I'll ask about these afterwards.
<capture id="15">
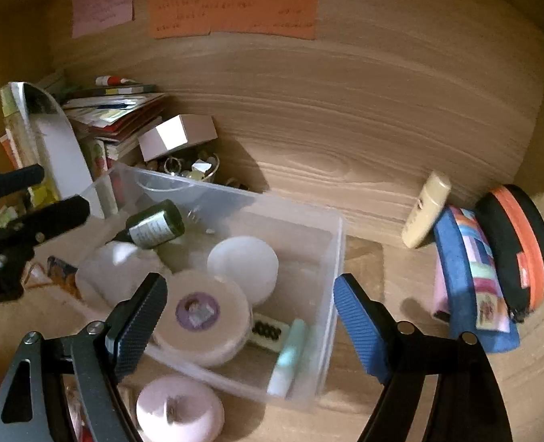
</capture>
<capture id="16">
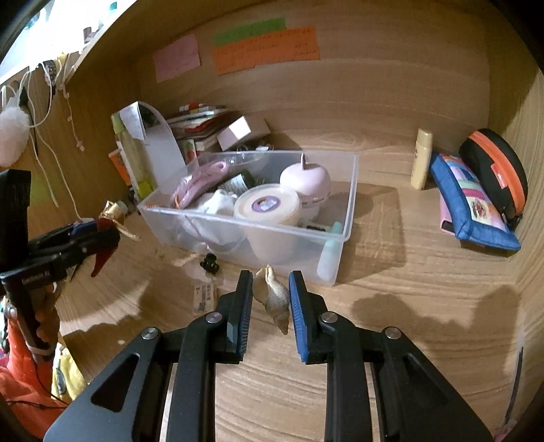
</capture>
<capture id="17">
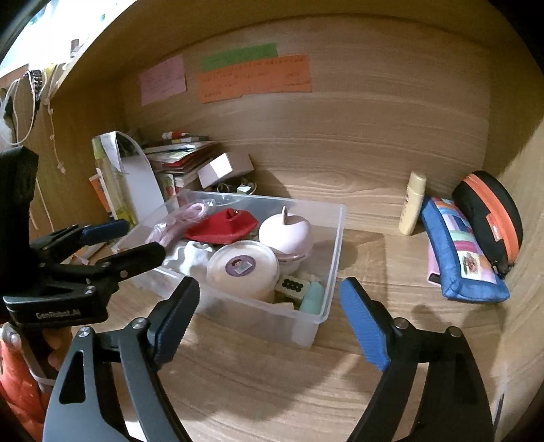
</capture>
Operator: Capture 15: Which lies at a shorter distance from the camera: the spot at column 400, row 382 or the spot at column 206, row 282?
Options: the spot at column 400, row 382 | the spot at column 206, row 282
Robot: the spot at column 400, row 382
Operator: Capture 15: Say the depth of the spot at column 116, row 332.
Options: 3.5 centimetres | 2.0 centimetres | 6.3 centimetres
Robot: 6.3 centimetres
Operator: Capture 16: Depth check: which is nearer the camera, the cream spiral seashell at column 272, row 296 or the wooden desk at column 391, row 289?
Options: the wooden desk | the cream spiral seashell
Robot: the cream spiral seashell
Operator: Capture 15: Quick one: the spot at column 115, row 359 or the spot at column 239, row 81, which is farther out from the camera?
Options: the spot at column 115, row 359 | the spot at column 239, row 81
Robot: the spot at column 239, row 81
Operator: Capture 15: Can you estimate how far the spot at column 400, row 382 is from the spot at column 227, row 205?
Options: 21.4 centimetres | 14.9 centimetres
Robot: 21.4 centimetres
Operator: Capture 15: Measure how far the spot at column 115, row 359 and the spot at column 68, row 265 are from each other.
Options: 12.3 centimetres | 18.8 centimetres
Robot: 18.8 centimetres
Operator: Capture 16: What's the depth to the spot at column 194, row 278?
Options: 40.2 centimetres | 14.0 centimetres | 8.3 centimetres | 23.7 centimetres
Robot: 23.7 centimetres
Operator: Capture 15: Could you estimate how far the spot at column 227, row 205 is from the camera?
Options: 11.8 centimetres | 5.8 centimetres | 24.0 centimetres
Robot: 24.0 centimetres
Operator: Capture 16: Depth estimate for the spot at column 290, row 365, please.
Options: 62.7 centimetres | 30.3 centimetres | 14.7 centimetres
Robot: 14.7 centimetres
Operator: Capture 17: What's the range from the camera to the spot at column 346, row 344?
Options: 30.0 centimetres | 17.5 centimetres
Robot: 17.5 centimetres
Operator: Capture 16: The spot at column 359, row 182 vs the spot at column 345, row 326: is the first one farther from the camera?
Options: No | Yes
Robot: Yes
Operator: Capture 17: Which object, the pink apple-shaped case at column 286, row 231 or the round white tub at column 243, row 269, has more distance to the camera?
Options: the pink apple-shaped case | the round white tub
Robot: the pink apple-shaped case
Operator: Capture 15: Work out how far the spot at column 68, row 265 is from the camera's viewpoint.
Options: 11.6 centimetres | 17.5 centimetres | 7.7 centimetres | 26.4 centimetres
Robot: 17.5 centimetres
